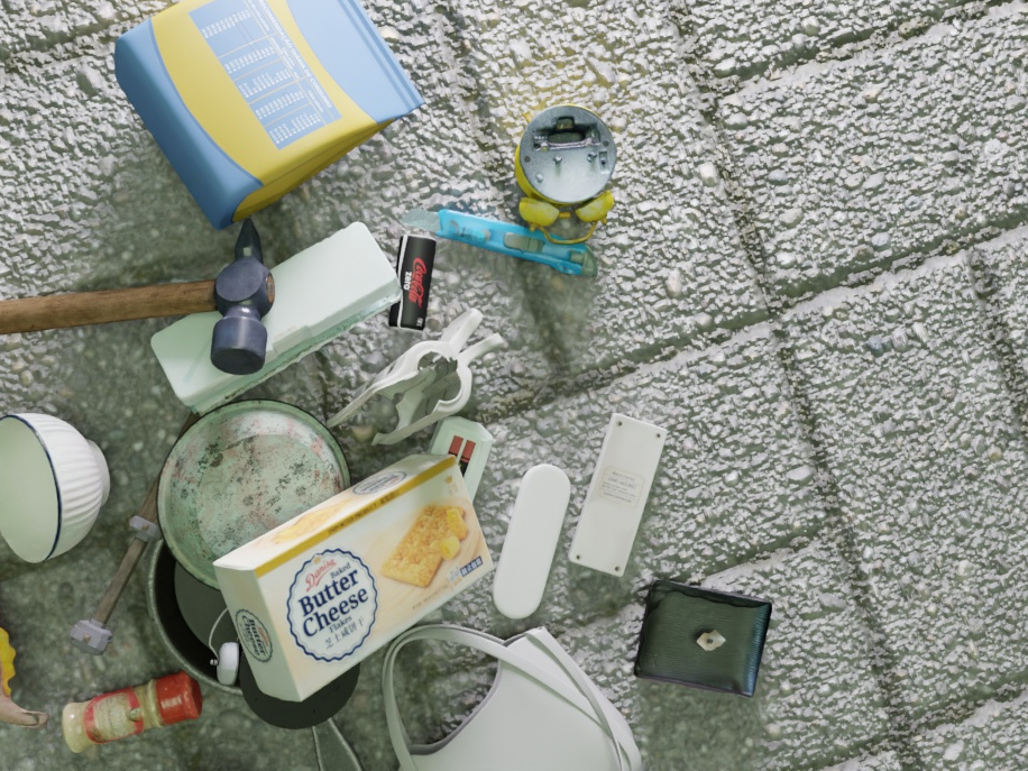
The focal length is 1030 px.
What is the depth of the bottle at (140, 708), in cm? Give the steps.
Edge pixels: (62, 731), (200, 691)
Real size ≈ 11.9 cm
Size in the image = √((200 − 62)² + (731 − 691)²) = 144 px
Depth = focal length × real size / size in the image = 1030 × 11.9 / 144 = 85.1 cm
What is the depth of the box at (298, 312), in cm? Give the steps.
Edge pixels: (169, 380), (387, 256)
Real size ≈ 20.1 cm
Size in the image = √((387 − 169)² + (380 − 256)²) = 251 px
Depth = focal length × real size / size in the image = 1030 × 20.1 / 251 = 82.5 cm
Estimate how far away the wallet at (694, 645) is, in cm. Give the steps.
Edge pixels: (641, 627), (763, 649)
Real size ≈ 10.8 cm
Size in the image = √((763 − 641)² + (649 − 627)²) = 124 px
Depth = focal length × real size / size in the image = 1030 × 10.8 / 124 = 89.7 cm
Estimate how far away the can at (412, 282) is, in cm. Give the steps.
Edge pixels: (419, 236), (405, 328)
Real size ≈ 7.9 cm
Size in the image = √((419 − 405)² + (328 − 236)²) = 93 px
Depth = focal length × real size / size in the image = 1030 × 7.9 / 93 = 87.5 cm
